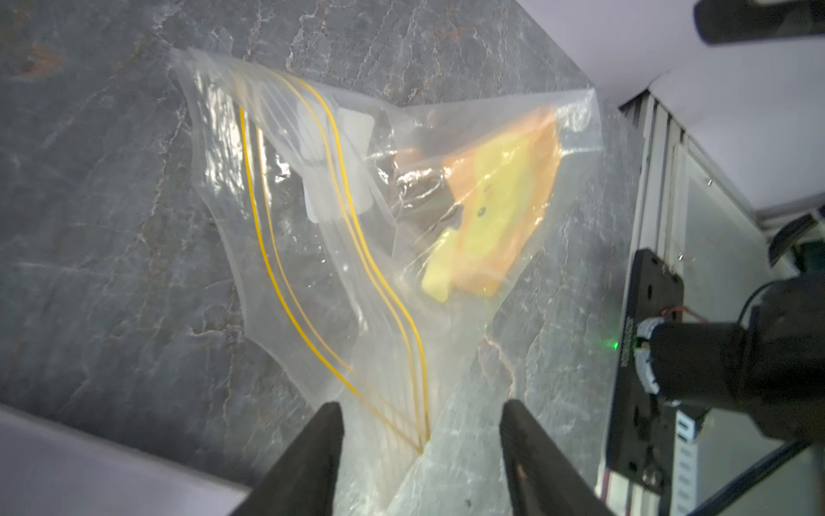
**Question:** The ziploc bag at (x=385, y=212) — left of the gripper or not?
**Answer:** yes

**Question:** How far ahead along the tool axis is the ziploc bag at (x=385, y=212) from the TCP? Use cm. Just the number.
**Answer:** 11.1

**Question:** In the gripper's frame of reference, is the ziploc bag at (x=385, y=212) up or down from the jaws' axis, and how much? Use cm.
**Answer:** up 2.8

